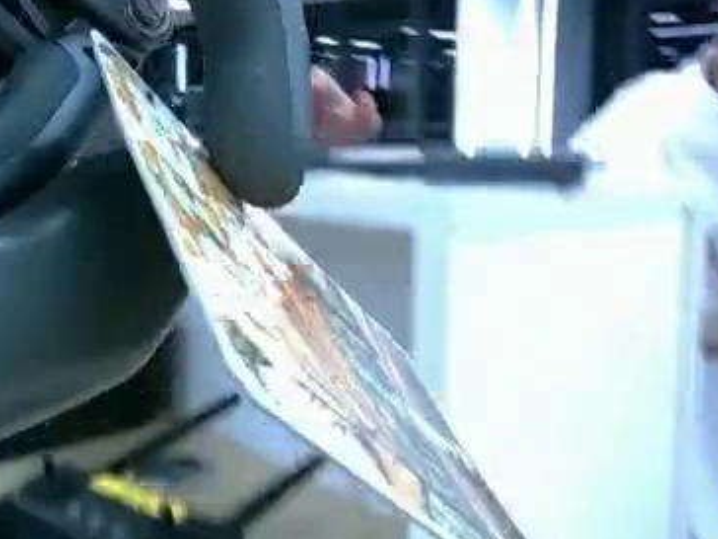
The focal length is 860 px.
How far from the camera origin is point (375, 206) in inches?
14.09

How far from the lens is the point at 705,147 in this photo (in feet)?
2.40

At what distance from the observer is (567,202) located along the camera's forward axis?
386 mm

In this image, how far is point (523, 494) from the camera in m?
0.40
